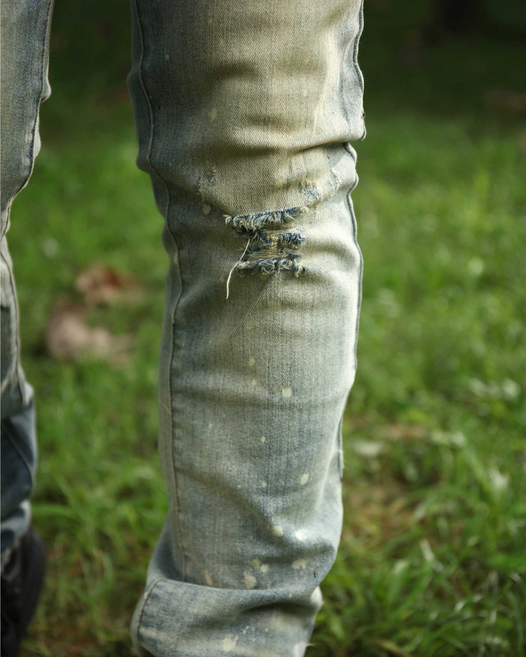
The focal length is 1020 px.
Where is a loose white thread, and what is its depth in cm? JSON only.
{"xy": [234, 267], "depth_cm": 88.7}
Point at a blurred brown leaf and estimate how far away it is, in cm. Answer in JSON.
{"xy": [83, 337], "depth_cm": 173.0}
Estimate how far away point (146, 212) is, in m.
2.361
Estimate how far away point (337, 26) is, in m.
0.879
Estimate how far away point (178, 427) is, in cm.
93.3
